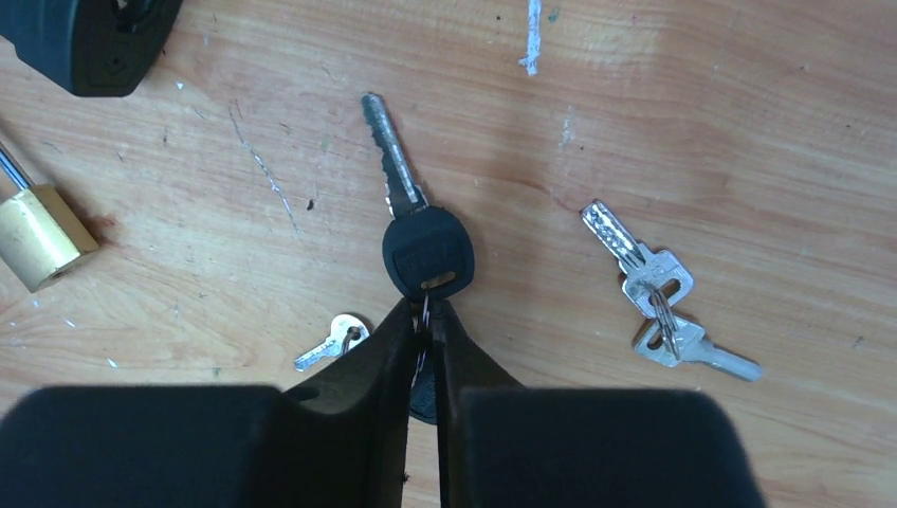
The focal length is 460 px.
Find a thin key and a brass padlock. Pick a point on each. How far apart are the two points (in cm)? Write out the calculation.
Thin key: at (652, 269), depth ≈ 13.6 cm
Brass padlock: at (48, 243), depth ≈ 14.6 cm
Gap in the image plane ≈ 19.1 cm
Depth gap = 14.6 - 13.6 = 1.0 cm
Straight-line distance = sqrt(gap in the image plane^2 + depth gap^2) = sqrt(19.1^2 + 1.0^2) = 19.1 cm
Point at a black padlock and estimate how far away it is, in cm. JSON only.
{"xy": [91, 41], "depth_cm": 11.0}
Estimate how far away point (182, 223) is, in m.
0.151
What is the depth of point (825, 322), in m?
0.139
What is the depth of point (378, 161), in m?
0.137
